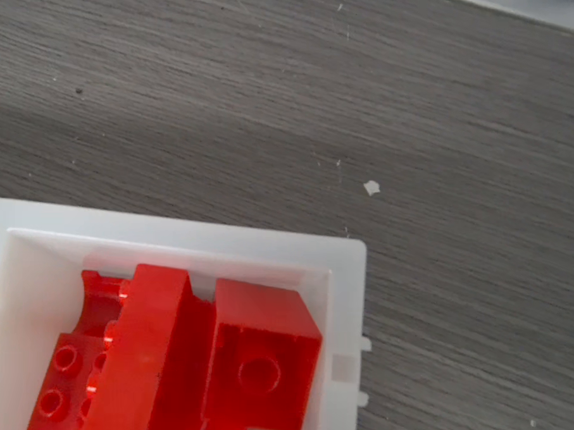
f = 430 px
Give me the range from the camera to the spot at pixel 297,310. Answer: Around 12.8 centimetres.
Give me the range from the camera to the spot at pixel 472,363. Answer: Around 20.3 centimetres.
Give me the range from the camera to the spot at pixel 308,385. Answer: Around 12.3 centimetres.
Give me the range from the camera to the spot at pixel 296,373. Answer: Around 12.3 centimetres.
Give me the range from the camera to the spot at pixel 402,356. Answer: Around 20.1 centimetres.
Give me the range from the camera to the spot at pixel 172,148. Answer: Around 22.0 centimetres.
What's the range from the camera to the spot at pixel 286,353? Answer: Around 12.2 centimetres.
